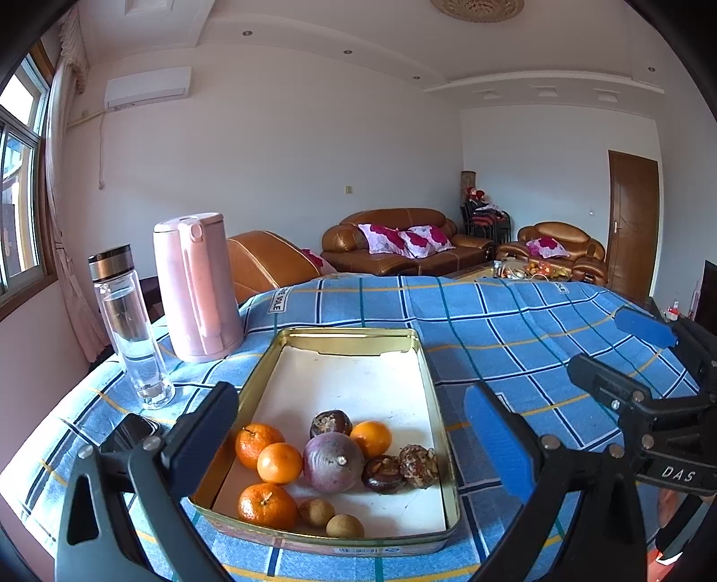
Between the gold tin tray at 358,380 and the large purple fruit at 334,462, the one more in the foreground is the large purple fruit.
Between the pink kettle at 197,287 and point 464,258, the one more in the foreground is the pink kettle at 197,287.
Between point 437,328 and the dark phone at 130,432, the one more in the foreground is the dark phone at 130,432.
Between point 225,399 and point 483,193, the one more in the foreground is point 225,399.
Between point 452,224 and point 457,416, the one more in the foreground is point 457,416.
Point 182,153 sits 1.765 m from the camera.
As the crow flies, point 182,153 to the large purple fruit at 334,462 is 2.577 m.
